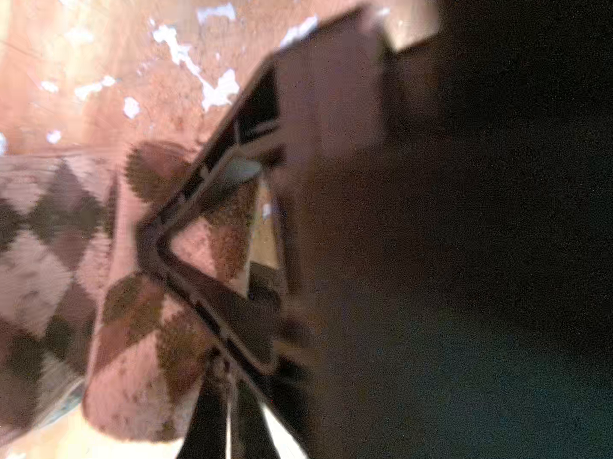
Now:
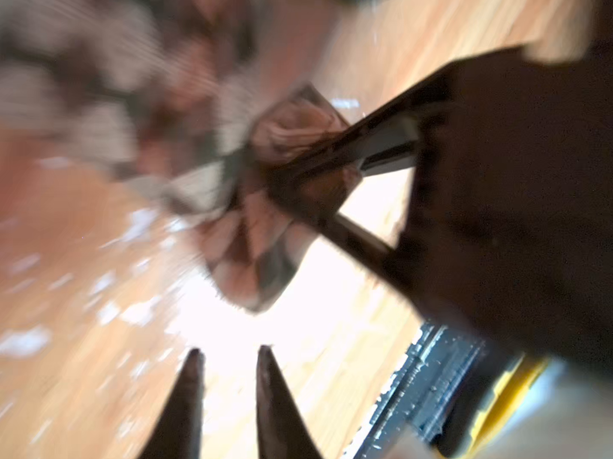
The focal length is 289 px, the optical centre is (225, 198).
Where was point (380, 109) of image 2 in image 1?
moved
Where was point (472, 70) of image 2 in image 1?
moved
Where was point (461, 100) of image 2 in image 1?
moved
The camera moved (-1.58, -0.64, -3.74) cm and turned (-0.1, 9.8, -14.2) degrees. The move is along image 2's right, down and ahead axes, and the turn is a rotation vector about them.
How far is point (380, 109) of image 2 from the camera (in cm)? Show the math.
Same point in image 1: it moved, so can't triangulate
Estimated depth ≈ 9.4 cm
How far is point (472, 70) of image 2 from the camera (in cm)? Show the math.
Same point in image 1: it moved, so can't triangulate
Estimated depth ≈ 7.0 cm
